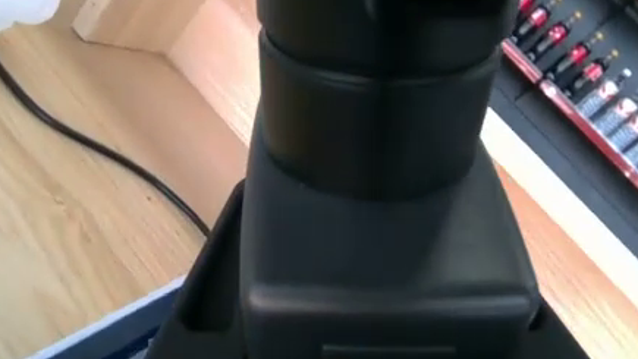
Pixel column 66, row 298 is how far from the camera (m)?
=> Close to 0.213m.
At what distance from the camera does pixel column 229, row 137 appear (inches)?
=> About 17.6in.
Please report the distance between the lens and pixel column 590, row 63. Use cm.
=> Roughly 176.8cm.
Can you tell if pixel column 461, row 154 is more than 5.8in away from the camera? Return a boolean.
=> False
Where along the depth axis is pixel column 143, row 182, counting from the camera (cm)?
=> Looks like 31.6cm.
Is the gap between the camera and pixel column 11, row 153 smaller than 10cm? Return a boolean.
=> False
